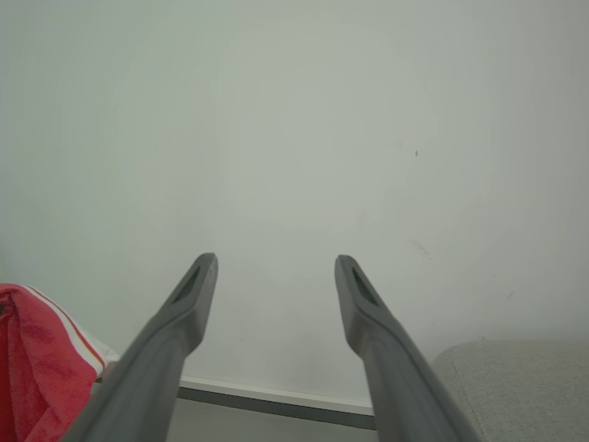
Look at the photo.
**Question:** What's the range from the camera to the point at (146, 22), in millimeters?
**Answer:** 537 mm.

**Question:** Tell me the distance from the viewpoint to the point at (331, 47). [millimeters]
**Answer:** 499 mm.

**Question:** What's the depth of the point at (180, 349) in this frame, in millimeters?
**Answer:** 78 mm.

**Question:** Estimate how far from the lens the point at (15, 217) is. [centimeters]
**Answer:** 70.1 cm.

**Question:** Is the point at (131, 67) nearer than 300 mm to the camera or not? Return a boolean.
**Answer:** False

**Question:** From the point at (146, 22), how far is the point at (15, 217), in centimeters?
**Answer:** 57.7 cm.

